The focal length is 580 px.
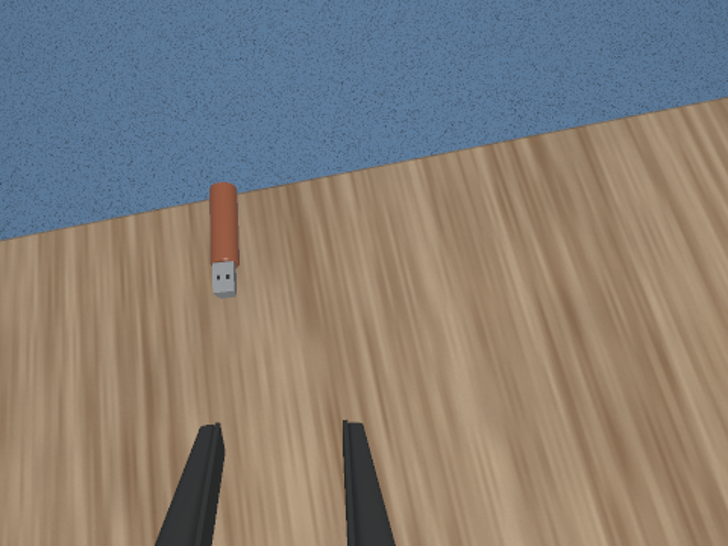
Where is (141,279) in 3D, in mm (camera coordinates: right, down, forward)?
(-87, 3, 223)

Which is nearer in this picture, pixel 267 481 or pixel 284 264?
pixel 267 481

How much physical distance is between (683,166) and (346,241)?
0.438 ft

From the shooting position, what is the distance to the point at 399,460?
0.649ft

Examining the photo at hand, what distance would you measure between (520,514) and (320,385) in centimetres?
7.7

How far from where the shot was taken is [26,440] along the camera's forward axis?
0.662ft

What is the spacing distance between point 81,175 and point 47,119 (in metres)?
0.19

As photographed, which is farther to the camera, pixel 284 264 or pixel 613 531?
pixel 284 264

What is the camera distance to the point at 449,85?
1320mm

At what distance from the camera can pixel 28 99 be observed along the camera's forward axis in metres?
1.34

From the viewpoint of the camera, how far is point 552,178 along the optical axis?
0.772 ft

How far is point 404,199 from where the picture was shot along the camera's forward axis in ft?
0.77

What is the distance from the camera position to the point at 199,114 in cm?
131.0

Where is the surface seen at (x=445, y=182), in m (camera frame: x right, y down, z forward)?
(0.032, -0.036, 0.236)

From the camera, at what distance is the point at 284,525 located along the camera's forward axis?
0.626 ft

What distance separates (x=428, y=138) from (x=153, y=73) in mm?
670
